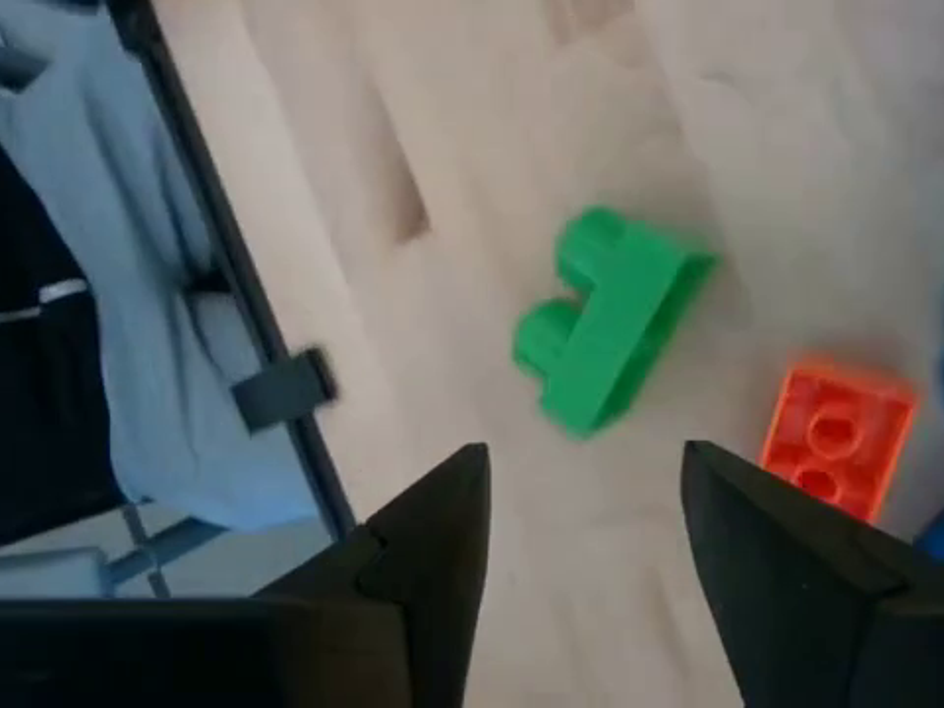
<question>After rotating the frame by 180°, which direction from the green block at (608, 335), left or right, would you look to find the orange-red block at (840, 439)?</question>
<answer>left</answer>
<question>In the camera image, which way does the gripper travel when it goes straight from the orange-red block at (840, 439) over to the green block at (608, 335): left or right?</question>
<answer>left</answer>
